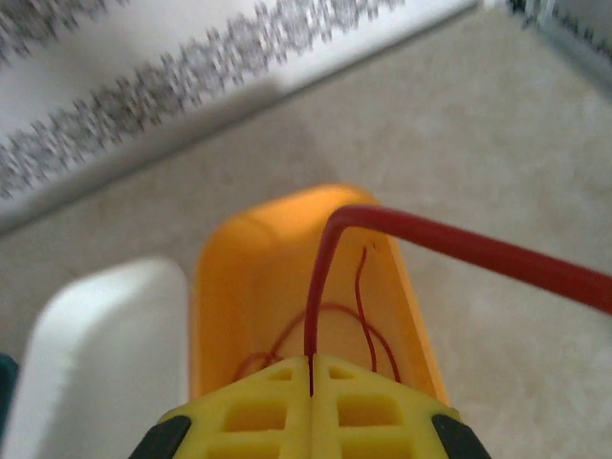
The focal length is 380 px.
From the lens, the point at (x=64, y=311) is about 35.6cm away.
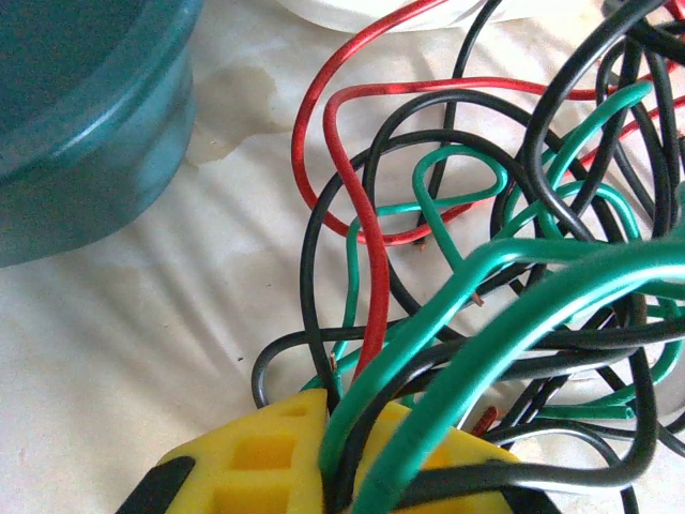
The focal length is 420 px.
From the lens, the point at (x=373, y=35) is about 12.2cm away.
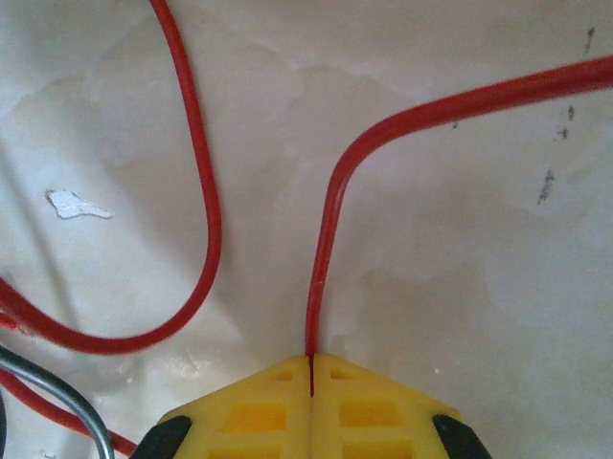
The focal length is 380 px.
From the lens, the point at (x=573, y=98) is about 8.2cm away.
